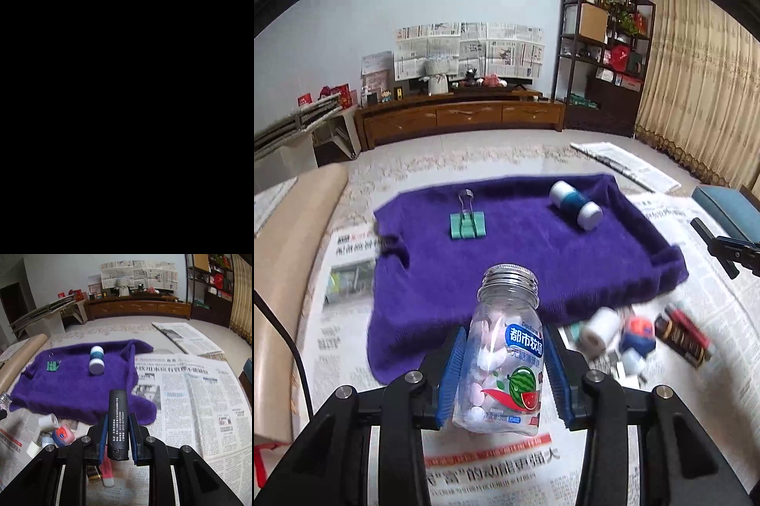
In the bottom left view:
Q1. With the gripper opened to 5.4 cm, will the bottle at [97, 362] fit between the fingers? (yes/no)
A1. Yes

